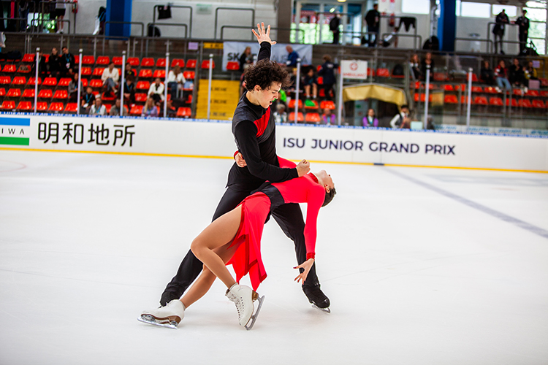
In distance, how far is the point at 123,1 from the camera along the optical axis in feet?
57.4

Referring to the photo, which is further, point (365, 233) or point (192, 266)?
point (365, 233)

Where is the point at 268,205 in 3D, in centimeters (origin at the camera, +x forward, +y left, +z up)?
(263, 3, -11)

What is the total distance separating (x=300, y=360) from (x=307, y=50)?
45.5ft

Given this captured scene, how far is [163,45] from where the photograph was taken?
48.3ft

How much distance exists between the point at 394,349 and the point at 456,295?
1.11 metres

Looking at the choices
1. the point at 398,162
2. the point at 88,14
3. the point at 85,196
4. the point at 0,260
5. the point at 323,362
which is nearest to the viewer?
the point at 323,362

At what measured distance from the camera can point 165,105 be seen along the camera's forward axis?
12.7 metres

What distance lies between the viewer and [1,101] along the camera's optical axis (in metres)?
12.2

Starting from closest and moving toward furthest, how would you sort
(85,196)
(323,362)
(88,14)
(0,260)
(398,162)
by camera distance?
(323,362) < (0,260) < (85,196) < (398,162) < (88,14)

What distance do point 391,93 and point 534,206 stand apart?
5.79 meters

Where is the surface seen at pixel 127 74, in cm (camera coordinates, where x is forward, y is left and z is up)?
(1274, 346, 255)

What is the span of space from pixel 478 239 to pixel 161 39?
11.8 meters

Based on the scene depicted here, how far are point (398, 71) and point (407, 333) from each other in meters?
10.9

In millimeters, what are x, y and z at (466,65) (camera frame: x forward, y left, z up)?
(13102, -4677, 2849)

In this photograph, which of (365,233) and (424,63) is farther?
(424,63)

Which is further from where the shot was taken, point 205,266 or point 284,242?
point 284,242

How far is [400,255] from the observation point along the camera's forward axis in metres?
4.47

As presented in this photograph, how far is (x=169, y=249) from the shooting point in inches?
171

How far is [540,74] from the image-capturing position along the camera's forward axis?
13.4 meters

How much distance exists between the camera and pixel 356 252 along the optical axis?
4500 mm

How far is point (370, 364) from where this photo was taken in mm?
2322

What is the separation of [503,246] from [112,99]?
10002 millimetres
